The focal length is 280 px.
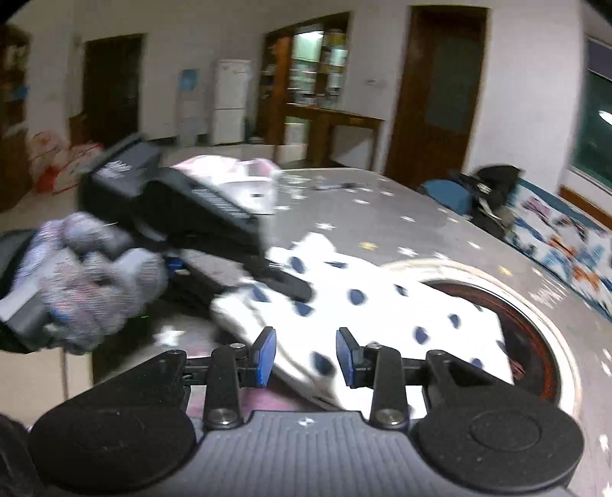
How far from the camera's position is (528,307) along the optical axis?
31.1 cm

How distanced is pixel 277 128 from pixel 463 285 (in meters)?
4.079

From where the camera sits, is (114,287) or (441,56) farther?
(441,56)

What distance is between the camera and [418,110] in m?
2.255

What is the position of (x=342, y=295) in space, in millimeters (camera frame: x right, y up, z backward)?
(30, -24, -221)

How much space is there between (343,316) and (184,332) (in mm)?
132

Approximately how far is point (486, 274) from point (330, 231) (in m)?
0.250

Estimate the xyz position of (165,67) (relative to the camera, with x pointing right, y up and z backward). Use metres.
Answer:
(-2.151, 3.045, -3.283)

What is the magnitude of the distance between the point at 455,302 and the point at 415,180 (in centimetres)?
252.6

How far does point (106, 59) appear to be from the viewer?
2658 mm

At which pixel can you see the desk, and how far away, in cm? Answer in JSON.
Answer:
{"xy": [401, 214], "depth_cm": 51.4}

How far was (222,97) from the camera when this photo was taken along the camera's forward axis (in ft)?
11.996

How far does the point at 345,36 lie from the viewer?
253.3cm

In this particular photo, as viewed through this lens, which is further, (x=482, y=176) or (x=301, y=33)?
(x=301, y=33)

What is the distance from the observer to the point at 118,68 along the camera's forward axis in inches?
112.66

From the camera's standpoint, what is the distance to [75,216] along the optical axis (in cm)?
14.6

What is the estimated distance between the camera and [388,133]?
2482 mm

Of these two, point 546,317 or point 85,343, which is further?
point 546,317
